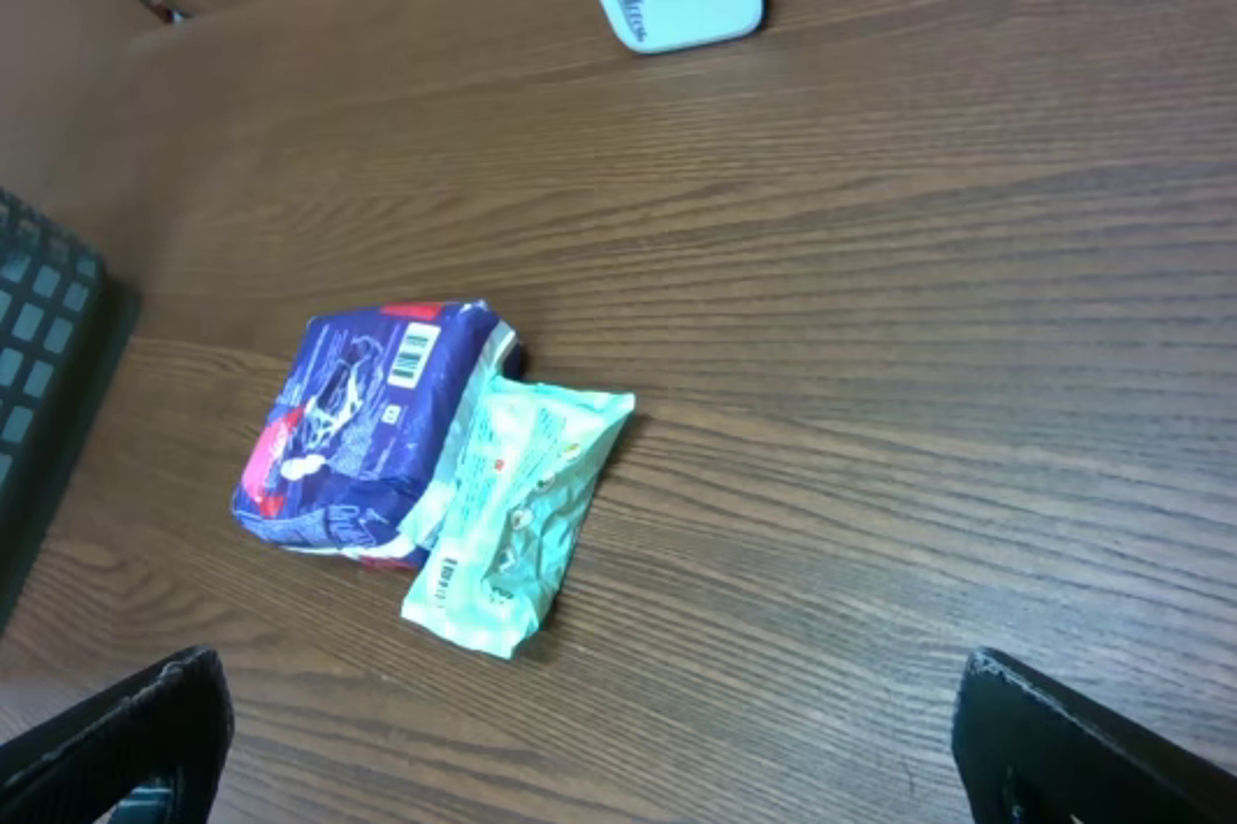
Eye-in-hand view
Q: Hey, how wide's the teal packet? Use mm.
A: 57 mm.
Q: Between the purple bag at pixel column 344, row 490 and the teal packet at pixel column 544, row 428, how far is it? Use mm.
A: 97 mm.
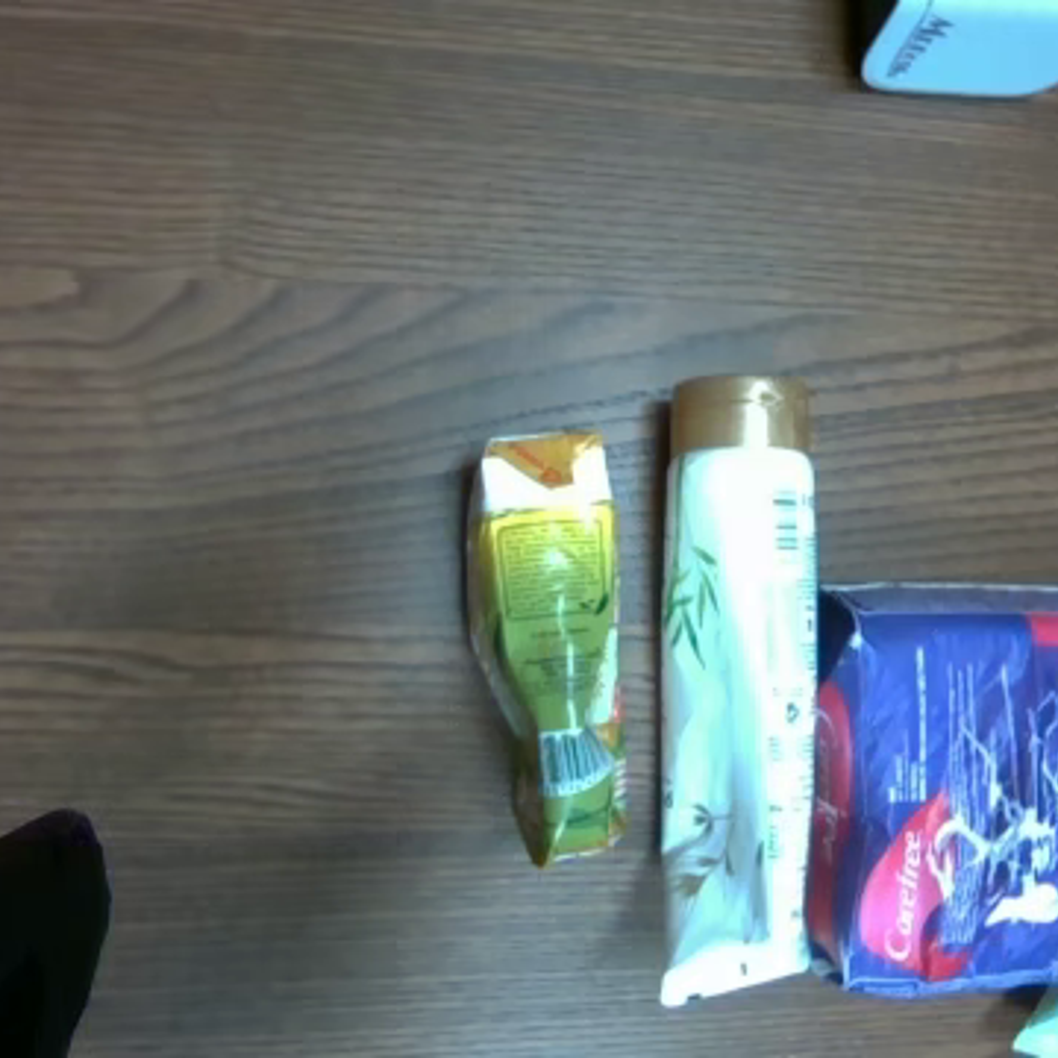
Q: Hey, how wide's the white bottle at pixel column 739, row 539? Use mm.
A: 51 mm.
